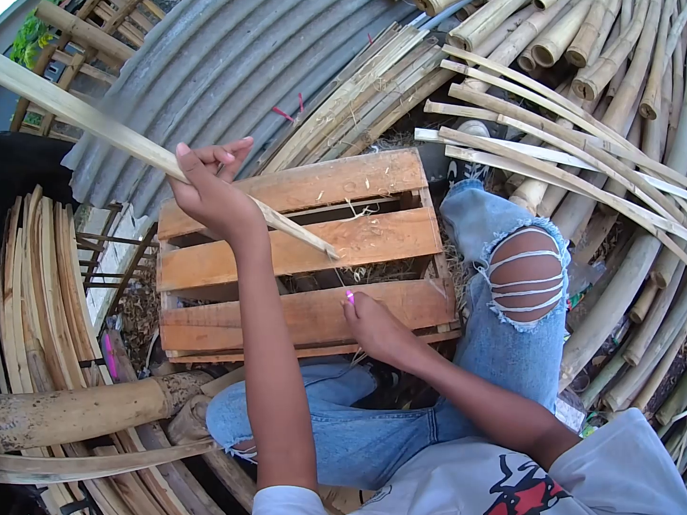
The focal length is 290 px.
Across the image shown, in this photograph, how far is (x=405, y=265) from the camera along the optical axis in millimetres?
836

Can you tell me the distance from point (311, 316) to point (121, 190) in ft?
2.447

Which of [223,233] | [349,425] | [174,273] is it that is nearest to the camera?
[223,233]

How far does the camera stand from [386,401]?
0.829 metres

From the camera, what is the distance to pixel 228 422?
383mm

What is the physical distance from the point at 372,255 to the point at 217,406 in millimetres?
371

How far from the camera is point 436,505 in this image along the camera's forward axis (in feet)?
0.709

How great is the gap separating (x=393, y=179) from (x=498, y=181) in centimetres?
41.3

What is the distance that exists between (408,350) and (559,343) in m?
0.206

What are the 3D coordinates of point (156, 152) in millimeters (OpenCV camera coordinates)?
(-168, -94, 212)

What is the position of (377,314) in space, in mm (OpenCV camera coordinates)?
(45, 75, 379)

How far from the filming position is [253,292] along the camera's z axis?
282 millimetres

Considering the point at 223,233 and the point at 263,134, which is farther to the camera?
the point at 263,134

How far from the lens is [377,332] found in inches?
14.09

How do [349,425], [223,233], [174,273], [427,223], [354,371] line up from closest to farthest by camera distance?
[223,233], [349,425], [427,223], [174,273], [354,371]

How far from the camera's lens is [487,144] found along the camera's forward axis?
1.641 feet

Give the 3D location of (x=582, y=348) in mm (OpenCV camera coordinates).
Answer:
(496, 194, 435)

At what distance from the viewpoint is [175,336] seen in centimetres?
51.3

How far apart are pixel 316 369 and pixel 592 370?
2.867ft

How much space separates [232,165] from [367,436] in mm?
462

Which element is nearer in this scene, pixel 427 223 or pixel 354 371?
pixel 427 223

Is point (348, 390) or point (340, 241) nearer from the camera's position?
point (340, 241)

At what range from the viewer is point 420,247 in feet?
1.635
